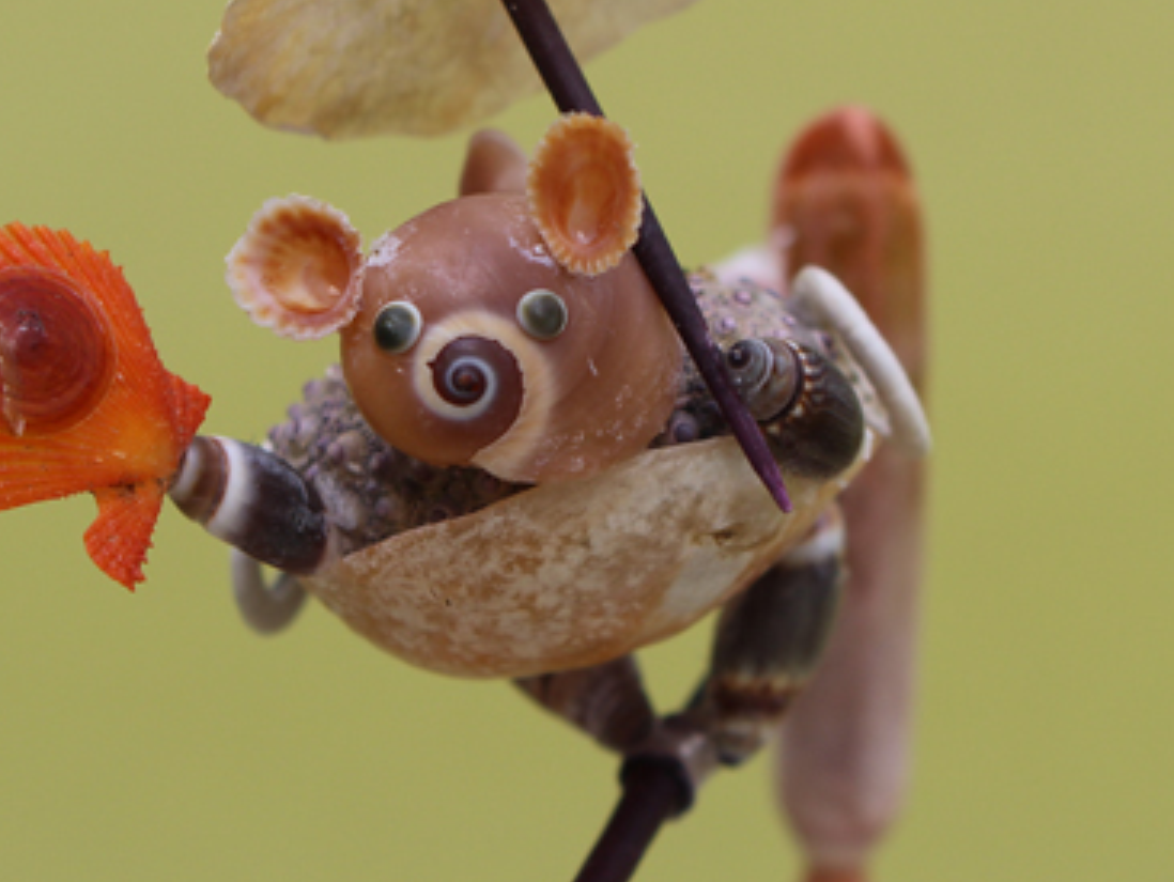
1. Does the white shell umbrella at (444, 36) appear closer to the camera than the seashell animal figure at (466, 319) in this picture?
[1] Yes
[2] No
[2]
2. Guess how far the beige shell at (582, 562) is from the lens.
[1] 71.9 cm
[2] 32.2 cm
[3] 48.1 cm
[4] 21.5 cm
[4]
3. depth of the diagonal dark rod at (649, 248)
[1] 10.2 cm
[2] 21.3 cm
[2]
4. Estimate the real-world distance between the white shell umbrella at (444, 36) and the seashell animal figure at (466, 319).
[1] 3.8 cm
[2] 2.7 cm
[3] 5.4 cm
[1]
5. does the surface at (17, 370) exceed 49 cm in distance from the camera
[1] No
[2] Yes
[1]
